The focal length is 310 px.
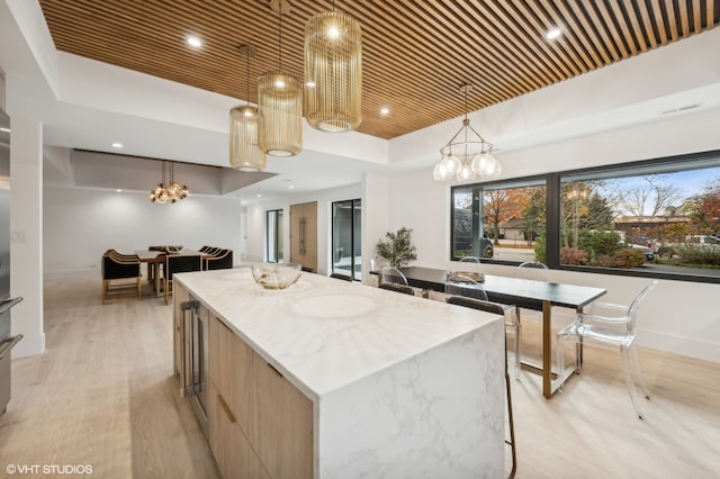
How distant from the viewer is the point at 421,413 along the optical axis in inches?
40.8

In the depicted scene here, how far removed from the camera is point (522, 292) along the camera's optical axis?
107 inches

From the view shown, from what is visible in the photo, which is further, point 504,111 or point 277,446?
point 504,111

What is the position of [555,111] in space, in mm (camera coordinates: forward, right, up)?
(3381, 2134, 1396)

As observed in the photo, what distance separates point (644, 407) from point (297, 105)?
10.7ft

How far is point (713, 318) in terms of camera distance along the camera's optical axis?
119 inches

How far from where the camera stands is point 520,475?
1.66 meters

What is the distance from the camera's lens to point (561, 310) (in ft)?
13.0

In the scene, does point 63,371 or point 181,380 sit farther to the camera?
point 63,371

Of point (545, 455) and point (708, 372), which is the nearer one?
point (545, 455)

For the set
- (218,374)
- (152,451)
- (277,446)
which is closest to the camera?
(277,446)

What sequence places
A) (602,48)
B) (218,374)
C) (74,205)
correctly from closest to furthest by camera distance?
1. (218,374)
2. (602,48)
3. (74,205)

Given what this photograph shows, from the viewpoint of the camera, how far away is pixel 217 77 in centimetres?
315

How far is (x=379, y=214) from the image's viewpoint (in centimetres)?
619

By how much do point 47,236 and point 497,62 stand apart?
10466 mm

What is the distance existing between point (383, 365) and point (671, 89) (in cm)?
357

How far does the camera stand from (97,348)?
3363 millimetres

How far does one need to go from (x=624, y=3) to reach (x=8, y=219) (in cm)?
446

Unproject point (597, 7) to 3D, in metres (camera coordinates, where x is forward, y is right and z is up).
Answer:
(2.24, 1.73, 1.69)

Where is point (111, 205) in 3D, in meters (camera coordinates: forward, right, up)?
(8.51, -6.83, 0.94)

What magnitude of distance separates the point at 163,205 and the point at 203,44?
26.4 feet

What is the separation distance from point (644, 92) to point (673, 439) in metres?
2.79

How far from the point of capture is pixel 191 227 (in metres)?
9.58
